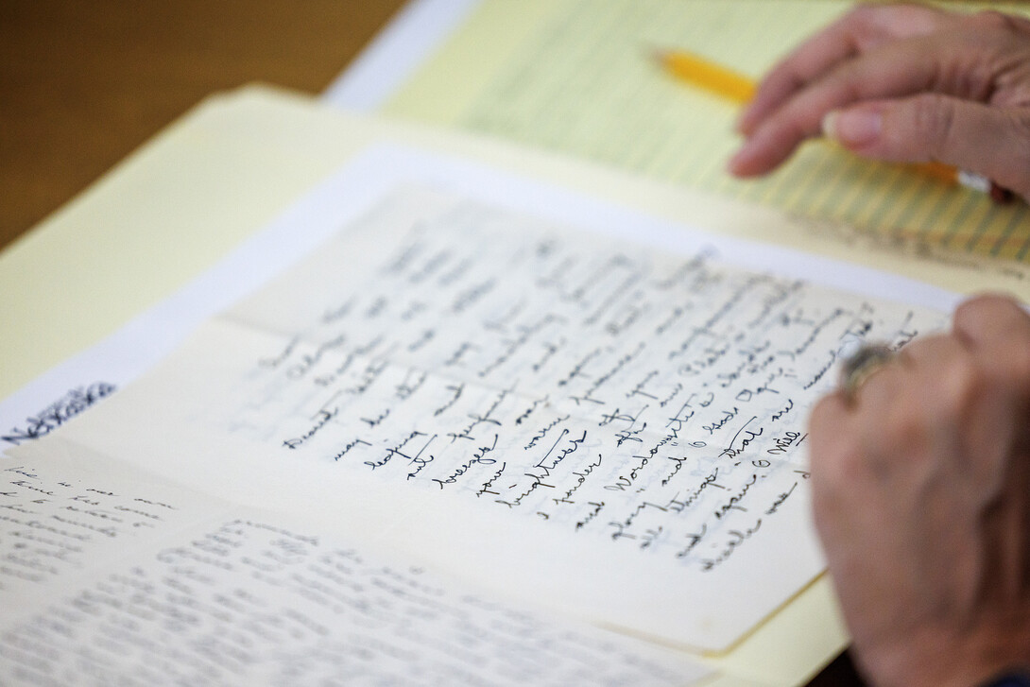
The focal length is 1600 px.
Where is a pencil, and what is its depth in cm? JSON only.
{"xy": [746, 91], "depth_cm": 64.1}
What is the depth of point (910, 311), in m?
0.517
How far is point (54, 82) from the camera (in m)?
0.713
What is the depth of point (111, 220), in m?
0.596
